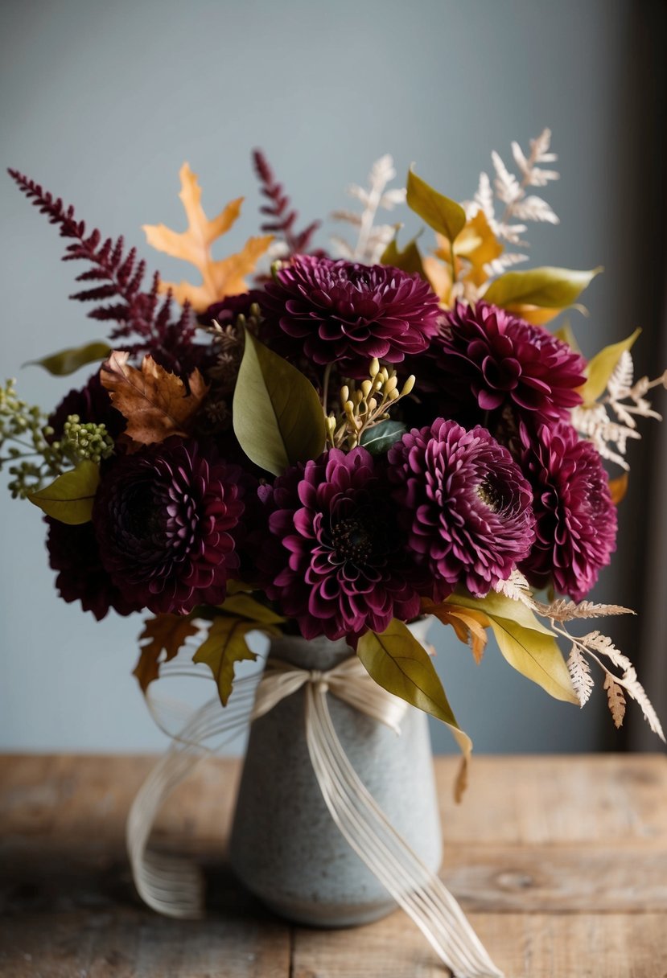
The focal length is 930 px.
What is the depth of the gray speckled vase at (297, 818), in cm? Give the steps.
Edges: (326, 638), (326, 926)
Physical span: about 19.9 cm
Span in pixels = 926 - 638 = 288 px
Depth = focal length * physical span / span in pixels = 930 * 19.9 / 288 = 64.3 cm
